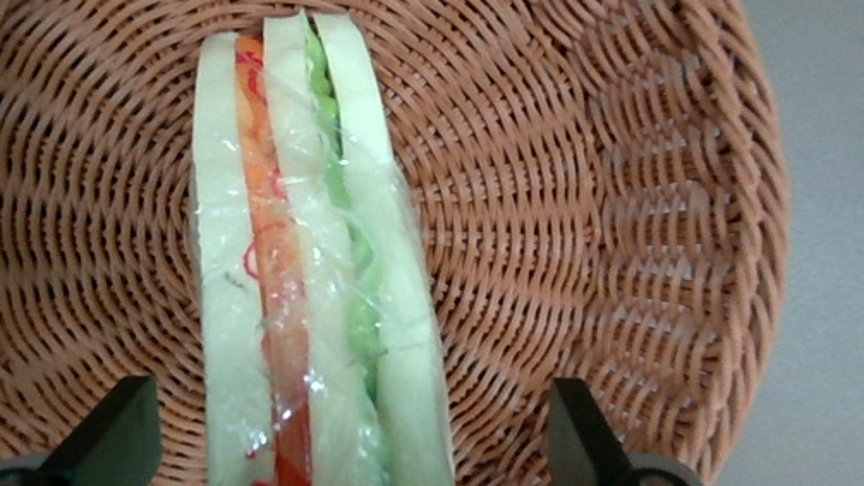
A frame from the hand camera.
- lateral correction for the sandwich: left 0.7 cm
- Fingers up or down in cam image for the sandwich: up
